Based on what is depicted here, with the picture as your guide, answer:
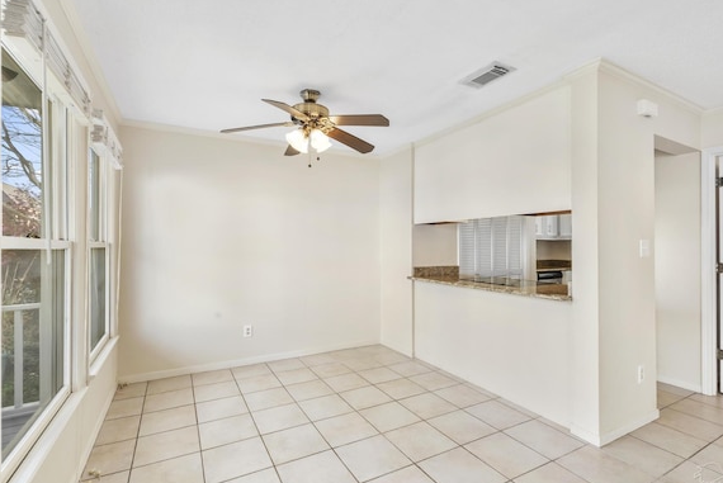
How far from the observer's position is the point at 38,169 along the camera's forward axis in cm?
161

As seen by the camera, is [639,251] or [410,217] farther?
[410,217]

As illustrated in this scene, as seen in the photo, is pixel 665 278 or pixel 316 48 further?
pixel 665 278

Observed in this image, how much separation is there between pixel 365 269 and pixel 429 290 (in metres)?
0.97

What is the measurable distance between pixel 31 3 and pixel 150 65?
1140 mm

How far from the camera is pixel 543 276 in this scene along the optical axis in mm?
4552

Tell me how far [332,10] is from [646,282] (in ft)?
8.93

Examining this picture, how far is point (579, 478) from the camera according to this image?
2.03 metres

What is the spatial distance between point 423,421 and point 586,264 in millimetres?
1575

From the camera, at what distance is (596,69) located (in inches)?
88.5

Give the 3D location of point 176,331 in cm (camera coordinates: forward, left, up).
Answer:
(356, 181, -88)

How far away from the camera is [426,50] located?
212 centimetres

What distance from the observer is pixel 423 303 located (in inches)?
156

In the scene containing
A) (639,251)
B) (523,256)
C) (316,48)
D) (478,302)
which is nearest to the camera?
(316,48)

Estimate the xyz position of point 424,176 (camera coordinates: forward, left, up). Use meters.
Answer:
(3.94, -0.68, 0.71)

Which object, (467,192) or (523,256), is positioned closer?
(467,192)

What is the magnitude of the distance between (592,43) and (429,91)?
104 cm

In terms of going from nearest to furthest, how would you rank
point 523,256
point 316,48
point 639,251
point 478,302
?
point 316,48 → point 639,251 → point 478,302 → point 523,256

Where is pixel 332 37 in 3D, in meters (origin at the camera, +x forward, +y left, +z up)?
(1.98, 0.16, 1.13)

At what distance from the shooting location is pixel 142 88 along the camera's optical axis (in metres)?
2.66

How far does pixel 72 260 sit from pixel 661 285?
179 inches

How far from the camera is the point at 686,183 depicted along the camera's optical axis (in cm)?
316

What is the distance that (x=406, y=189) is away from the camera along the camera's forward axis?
4208mm
